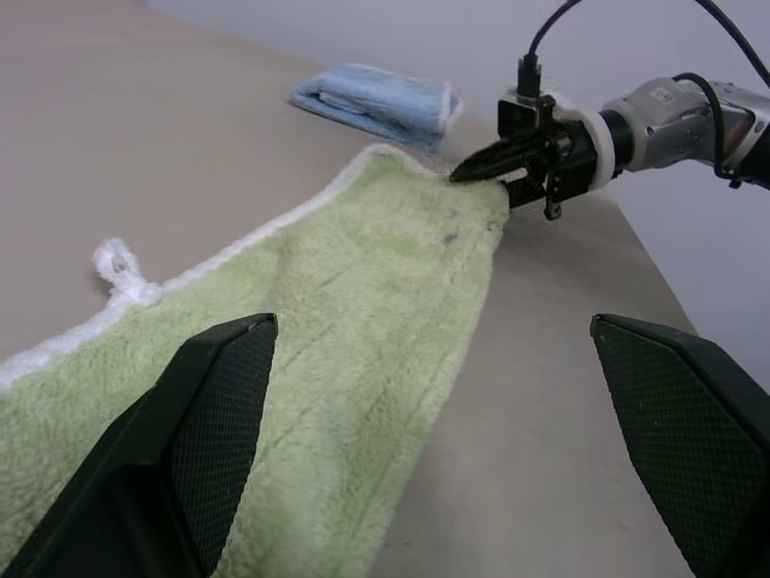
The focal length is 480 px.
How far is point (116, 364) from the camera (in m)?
0.15
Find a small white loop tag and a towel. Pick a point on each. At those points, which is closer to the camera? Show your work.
Small white loop tag: pixel (116, 264), depth ≈ 18.9 cm
Towel: pixel (410, 111), depth ≈ 41.9 cm
Depths: 18.9 < 41.9
Closer to the camera: small white loop tag
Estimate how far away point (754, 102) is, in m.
0.31
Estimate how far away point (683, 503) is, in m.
0.07
